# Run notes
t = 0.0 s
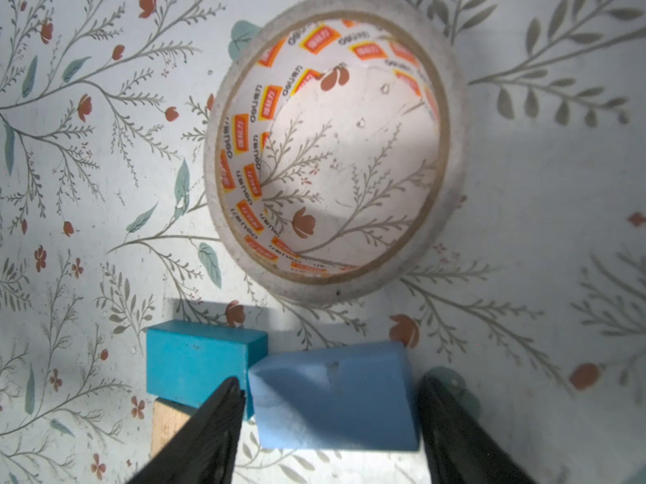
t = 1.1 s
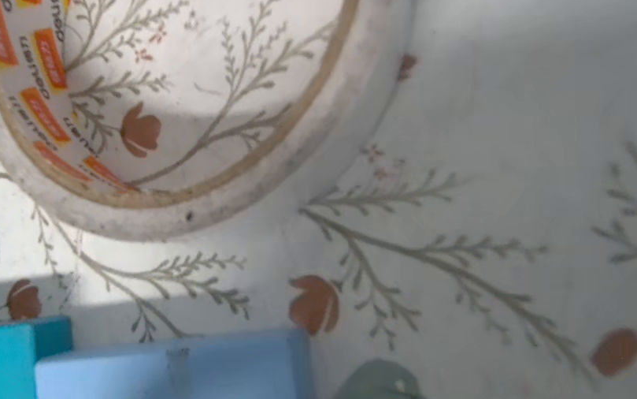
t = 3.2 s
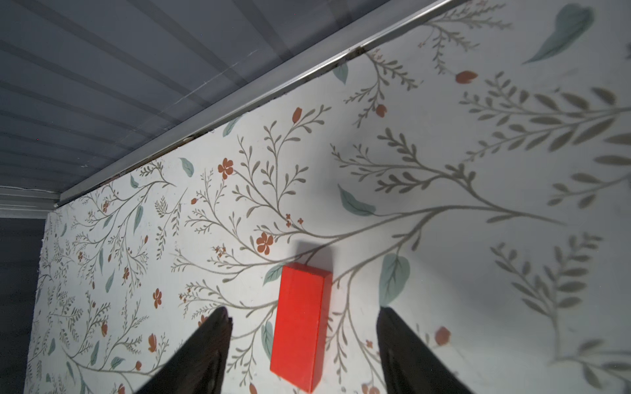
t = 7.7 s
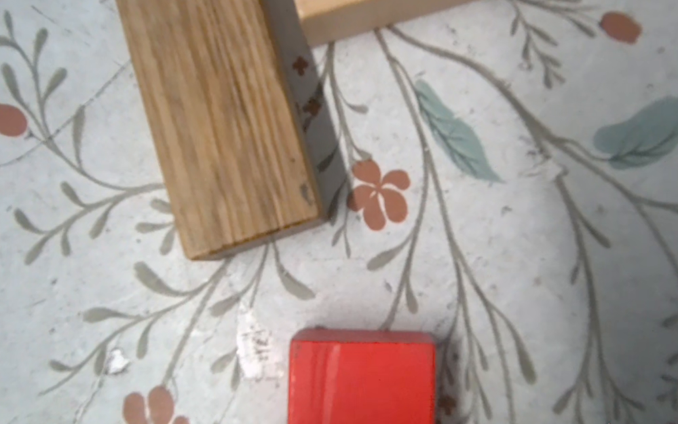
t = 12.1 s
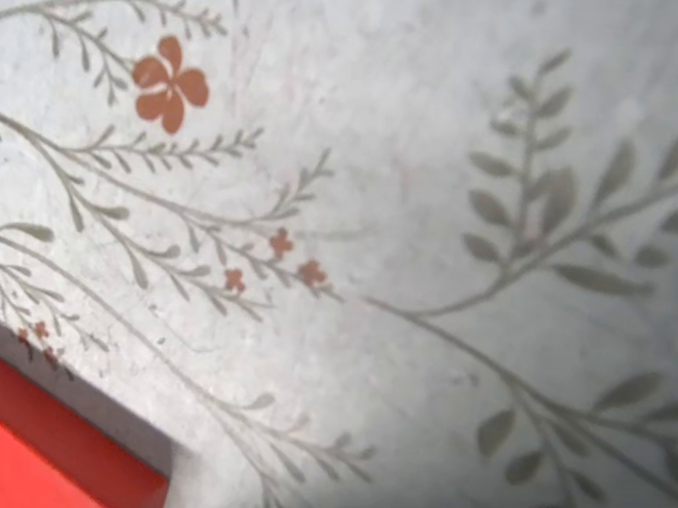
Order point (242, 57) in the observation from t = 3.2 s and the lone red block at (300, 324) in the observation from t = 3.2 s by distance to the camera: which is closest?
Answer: Should be the lone red block at (300, 324) in the observation from t = 3.2 s.
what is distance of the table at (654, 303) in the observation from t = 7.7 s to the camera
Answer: The camera is 10.0 centimeters from the table at (654, 303) in the observation from t = 7.7 s.
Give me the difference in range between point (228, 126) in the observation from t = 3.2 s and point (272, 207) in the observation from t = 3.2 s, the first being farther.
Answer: by 3.5 centimeters
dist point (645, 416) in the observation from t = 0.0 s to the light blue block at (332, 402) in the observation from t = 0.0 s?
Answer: About 8.9 centimeters.
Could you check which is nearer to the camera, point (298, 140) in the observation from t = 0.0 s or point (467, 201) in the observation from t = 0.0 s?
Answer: Point (467, 201) in the observation from t = 0.0 s is closest.
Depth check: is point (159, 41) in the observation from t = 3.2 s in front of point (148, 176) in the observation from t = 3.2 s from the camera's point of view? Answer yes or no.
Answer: yes
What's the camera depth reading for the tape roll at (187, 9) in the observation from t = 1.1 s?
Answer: Its depth is about 12.4 centimeters.
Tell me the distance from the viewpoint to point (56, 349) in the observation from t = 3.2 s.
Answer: Estimated at 33.6 centimeters.
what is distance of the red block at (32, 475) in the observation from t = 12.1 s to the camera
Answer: I'd say 8.2 centimeters.
